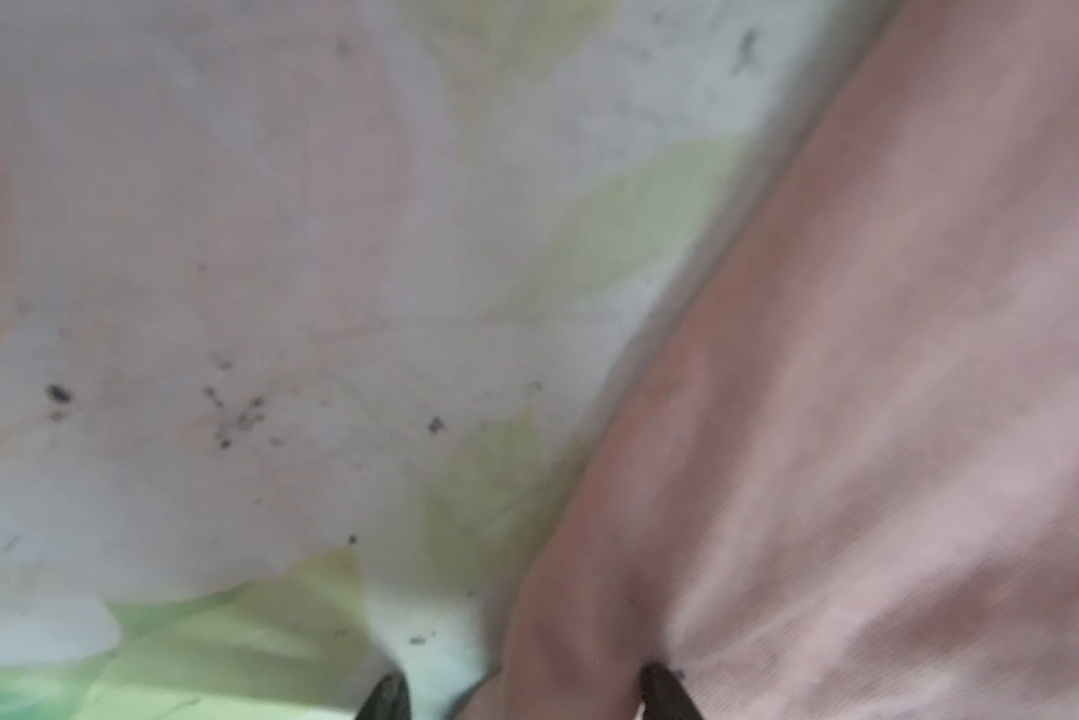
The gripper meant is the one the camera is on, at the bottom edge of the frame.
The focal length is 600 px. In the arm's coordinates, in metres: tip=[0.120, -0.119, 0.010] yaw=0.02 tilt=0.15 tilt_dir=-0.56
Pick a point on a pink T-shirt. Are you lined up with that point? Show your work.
Pink T-shirt: pixel (989, 374)
Going straight down, the gripper lands at: (525, 718)
Gap right in the picture ~ 0.053 m
Gap up in the picture ~ 0.057 m
Picture right, in the arm's axes = (cos(yaw), sin(yaw)) = (cos(0.02), sin(0.02)) = (1.000, 0.020)
Picture up, in the arm's axes = (-sin(yaw), cos(yaw)) = (-0.020, 1.000)
Move = gap right * picture right + gap up * picture up = 0.053 * (1.000, 0.020) + 0.057 * (-0.020, 1.000) = (0.052, 0.058) m
Target = tip + move = (0.120, -0.119) + (0.052, 0.058) = (0.172, -0.061) m
Length of the move = sqrt(0.052**2 + 0.058**2) = 0.078 m
Lined up (within 0.02 m)? 0.078 >= 0.02, so no
